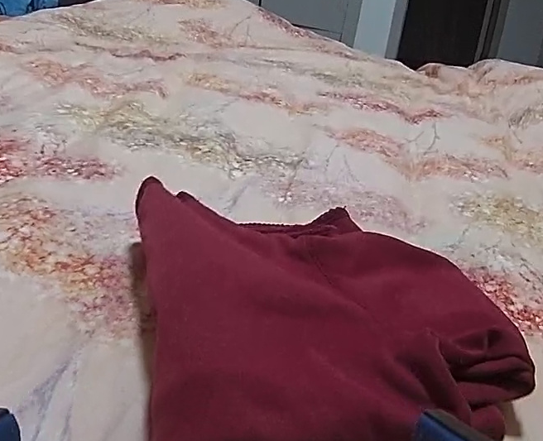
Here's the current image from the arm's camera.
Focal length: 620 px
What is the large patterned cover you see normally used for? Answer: It is normally used to cover a bed and keep people warm while they sleep.
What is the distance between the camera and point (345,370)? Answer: Roughly 34.1 cm
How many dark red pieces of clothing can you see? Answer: Just one
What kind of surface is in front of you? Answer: A bed with patterned bedding
